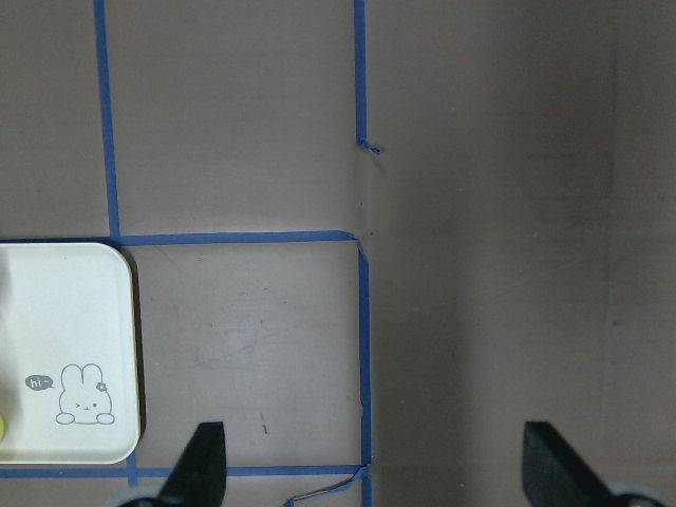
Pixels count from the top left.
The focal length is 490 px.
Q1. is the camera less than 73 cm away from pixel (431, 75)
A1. Yes

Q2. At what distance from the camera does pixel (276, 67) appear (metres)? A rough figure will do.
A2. 0.45 m

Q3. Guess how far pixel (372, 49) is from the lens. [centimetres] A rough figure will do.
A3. 45 cm

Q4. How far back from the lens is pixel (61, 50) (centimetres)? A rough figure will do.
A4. 45 cm

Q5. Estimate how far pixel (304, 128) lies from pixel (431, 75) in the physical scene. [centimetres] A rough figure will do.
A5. 13 cm

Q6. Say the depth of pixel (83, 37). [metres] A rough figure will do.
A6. 0.45 m

